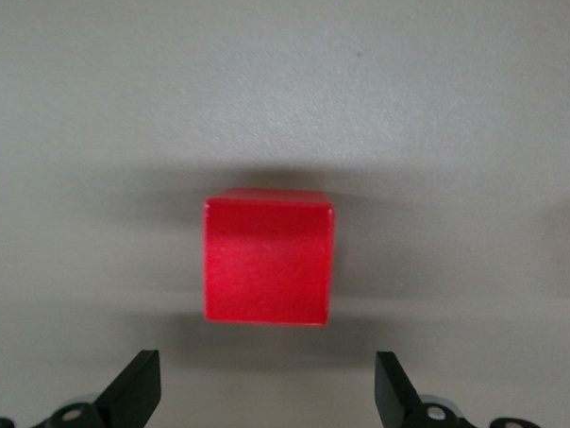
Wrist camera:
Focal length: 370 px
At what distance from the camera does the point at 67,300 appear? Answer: 19.2cm
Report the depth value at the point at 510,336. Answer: 19.1cm
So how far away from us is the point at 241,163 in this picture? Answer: 17.8cm
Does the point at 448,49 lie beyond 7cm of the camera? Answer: yes
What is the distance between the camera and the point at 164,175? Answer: 18.0cm
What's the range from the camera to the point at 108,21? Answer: 16.9cm
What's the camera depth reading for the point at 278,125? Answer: 17.5cm
